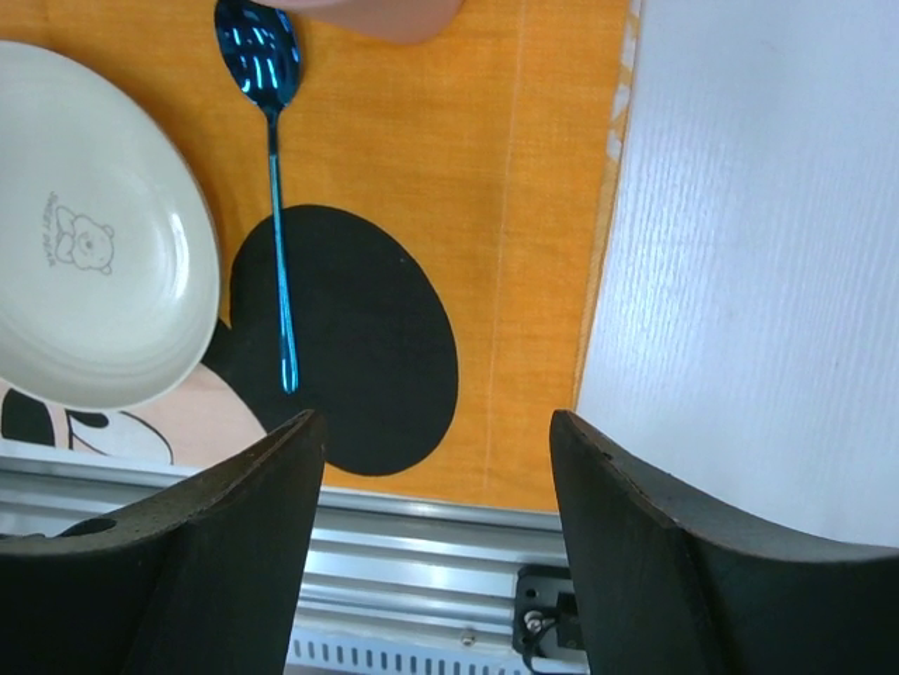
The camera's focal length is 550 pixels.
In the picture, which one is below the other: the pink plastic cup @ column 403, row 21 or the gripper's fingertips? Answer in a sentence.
The gripper's fingertips appear below the pink plastic cup @ column 403, row 21 in the picture.
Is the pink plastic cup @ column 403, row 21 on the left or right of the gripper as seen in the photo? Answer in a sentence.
The pink plastic cup @ column 403, row 21 lies to the gripper's left.
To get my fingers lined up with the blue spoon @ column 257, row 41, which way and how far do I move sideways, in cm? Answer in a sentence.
The arm's lateral step to align the jaws with the blue spoon @ column 257, row 41 is 8.4 cm left.
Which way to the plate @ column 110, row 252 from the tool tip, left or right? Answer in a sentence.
With the gripper as reference, the plate @ column 110, row 252 sits to the left.
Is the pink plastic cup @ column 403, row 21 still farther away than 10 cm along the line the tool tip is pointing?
yes
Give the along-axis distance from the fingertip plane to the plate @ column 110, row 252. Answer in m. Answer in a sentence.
The gripper's remaining advance to be level with the plate @ column 110, row 252 is 0.162 m.
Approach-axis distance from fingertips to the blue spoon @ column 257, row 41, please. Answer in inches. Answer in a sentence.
The forward offset of the blue spoon @ column 257, row 41 from the gripper's fingertips along the approach axis is 7.3 in.
